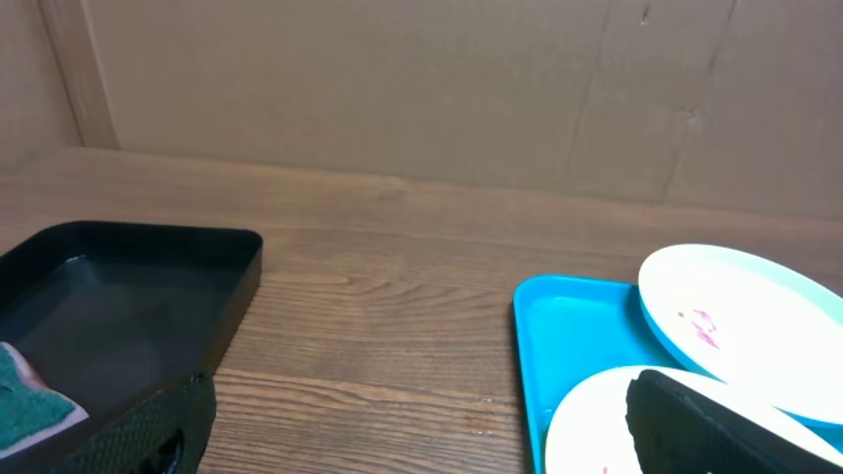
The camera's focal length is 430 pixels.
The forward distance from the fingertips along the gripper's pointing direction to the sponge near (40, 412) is 0.09m.
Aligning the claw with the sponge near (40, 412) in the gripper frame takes 0.21m left and 0.11m down.
